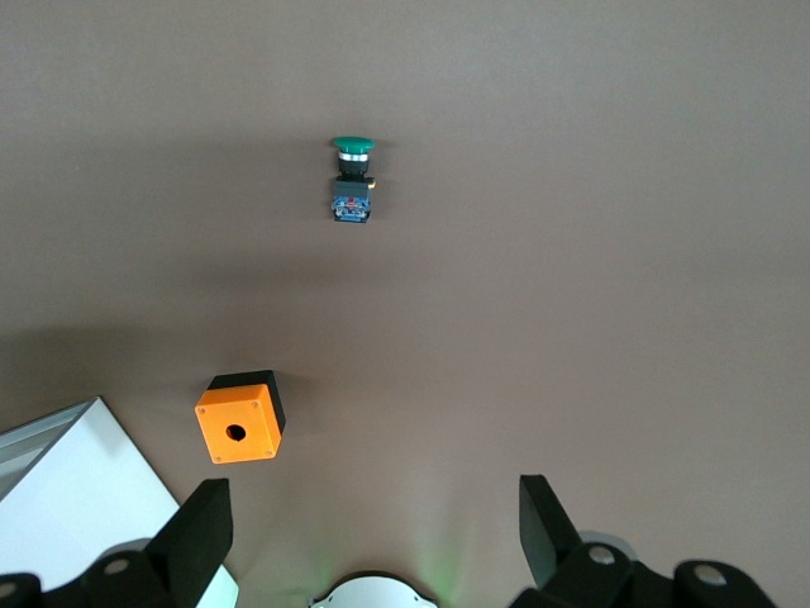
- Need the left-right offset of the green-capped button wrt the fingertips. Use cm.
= 4.0 to the left
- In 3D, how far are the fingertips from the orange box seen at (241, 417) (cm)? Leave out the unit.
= 40.1
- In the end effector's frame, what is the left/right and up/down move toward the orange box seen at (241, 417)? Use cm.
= 16.5 to the left, then 10.1 down
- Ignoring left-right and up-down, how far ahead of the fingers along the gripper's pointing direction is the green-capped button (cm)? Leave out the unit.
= 31.1
